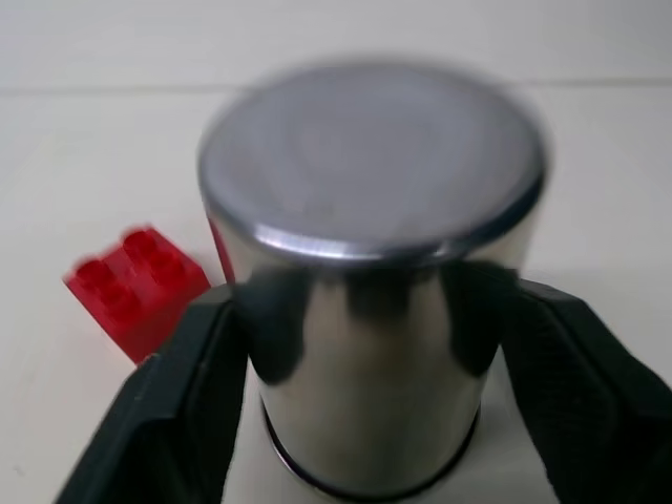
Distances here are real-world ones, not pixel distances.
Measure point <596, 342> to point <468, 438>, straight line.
The actual distance between point <596, 342> and point <468, 438> is close to 4.5 centimetres.
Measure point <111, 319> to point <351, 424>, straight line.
The actual distance between point <111, 319> and point <351, 424> is close to 7.0 centimetres.
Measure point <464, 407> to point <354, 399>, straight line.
The actual distance between point <464, 407> and point <354, 399> is close to 2.8 centimetres.
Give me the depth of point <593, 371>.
From where the picture was taken, point <593, 371> is about 6.1 centimetres away.
